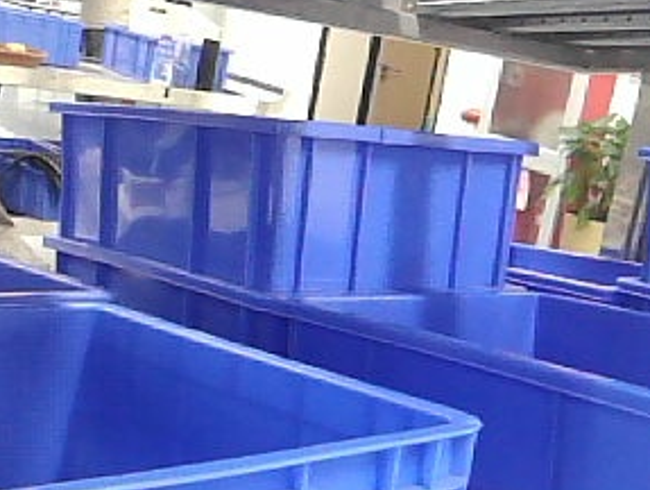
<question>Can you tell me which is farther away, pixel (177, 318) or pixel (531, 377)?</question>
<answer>pixel (177, 318)</answer>
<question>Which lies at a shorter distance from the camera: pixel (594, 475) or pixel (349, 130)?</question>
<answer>pixel (594, 475)</answer>
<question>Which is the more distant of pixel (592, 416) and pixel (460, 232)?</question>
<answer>pixel (460, 232)</answer>
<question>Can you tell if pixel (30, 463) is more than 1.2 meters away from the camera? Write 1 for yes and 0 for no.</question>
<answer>0</answer>
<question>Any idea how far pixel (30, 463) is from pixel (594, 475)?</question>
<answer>0.383 meters</answer>
